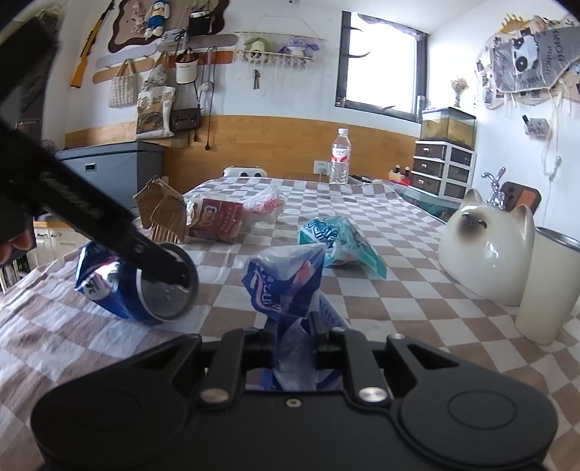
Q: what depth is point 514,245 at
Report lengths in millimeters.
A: About 232 millimeters
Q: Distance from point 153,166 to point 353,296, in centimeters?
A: About 162.8 centimeters
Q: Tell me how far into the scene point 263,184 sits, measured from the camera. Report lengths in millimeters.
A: About 826 millimeters
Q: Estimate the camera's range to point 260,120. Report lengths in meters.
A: About 1.548 meters
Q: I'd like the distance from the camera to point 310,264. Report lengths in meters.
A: About 0.146 meters
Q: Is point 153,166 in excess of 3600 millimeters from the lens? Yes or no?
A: No
